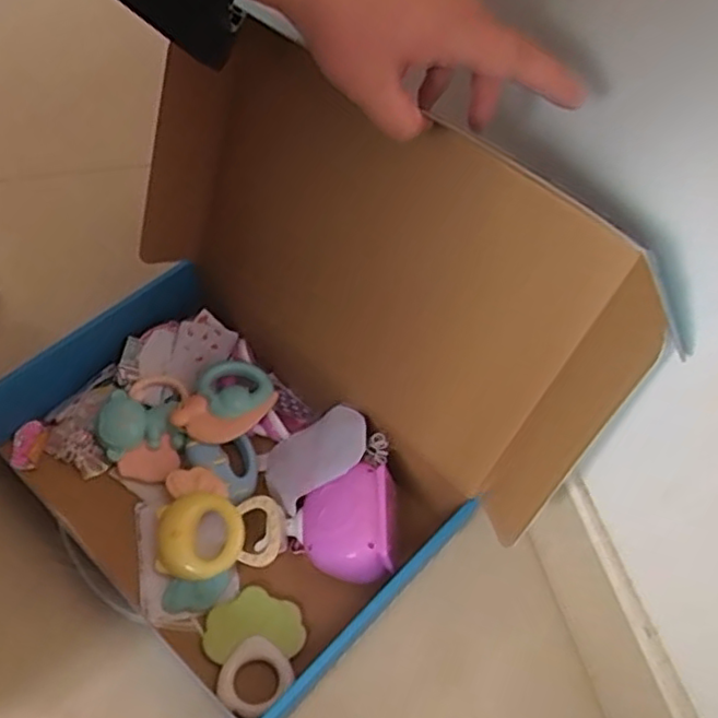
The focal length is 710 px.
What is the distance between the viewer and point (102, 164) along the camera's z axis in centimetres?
78.9

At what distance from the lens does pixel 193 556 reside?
53.6 cm

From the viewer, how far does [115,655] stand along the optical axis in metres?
0.51

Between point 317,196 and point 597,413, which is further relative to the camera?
point 317,196

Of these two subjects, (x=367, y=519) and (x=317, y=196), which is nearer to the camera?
(x=367, y=519)

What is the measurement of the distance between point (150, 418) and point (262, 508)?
130mm

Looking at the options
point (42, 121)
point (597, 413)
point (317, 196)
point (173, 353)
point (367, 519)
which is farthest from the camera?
point (42, 121)

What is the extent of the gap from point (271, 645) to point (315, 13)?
41.4 centimetres

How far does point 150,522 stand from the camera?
1.863 feet

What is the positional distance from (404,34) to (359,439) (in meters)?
0.31

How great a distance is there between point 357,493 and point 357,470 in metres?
0.02

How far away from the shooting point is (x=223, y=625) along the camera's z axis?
514mm

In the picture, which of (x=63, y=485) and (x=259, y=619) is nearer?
(x=259, y=619)

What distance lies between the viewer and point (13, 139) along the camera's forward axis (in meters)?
0.78

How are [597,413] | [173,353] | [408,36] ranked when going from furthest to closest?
1. [173,353]
2. [597,413]
3. [408,36]

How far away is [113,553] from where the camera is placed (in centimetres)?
56.5

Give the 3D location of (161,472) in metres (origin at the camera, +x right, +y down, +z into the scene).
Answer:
(-0.165, 0.095, 0.586)

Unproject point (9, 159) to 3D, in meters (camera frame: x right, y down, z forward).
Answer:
(-0.388, -0.222, 0.785)

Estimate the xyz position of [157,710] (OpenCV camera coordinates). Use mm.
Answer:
(-144, 252, 498)

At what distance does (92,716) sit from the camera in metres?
0.49

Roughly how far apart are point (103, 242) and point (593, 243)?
0.58m

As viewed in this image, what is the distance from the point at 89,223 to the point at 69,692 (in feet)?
1.65

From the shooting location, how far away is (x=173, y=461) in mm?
589
